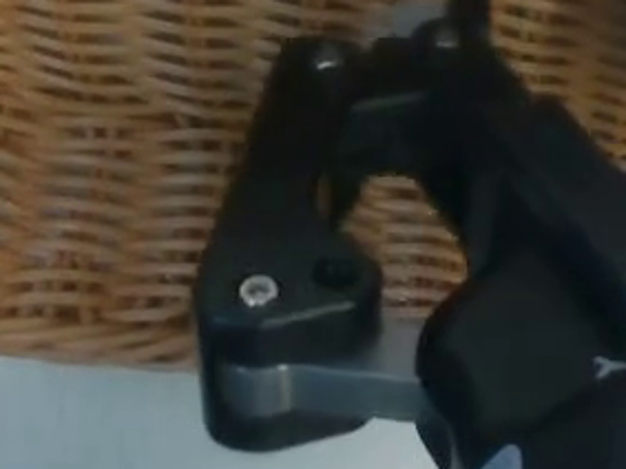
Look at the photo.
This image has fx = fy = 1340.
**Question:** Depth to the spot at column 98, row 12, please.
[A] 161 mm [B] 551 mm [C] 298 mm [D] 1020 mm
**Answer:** [C] 298 mm

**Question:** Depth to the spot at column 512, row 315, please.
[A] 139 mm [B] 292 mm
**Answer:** [A] 139 mm

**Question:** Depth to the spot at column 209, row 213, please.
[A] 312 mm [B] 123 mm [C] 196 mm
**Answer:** [A] 312 mm

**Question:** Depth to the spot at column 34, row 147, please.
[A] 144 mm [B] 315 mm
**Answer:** [B] 315 mm

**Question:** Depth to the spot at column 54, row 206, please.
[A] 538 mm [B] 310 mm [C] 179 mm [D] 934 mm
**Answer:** [B] 310 mm

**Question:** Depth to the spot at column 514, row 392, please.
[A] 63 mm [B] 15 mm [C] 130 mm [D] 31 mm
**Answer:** [C] 130 mm

